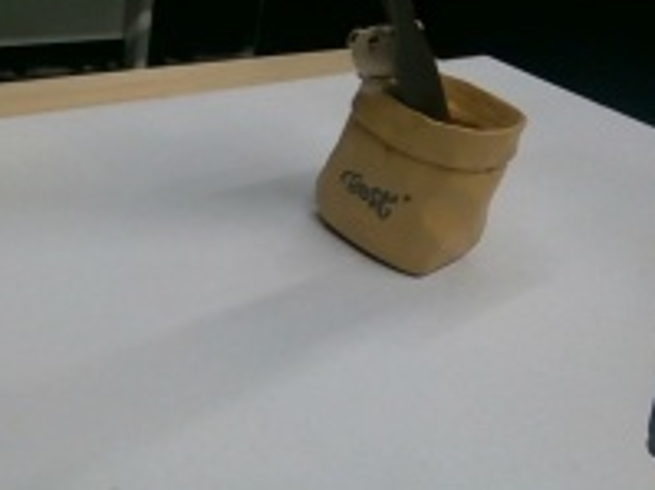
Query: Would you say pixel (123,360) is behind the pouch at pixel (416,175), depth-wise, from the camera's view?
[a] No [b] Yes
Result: a
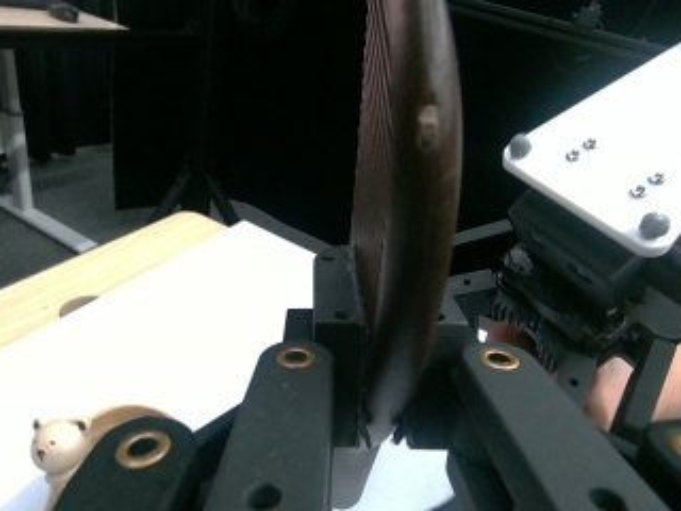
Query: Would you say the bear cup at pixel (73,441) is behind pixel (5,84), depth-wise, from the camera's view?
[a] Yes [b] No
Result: b
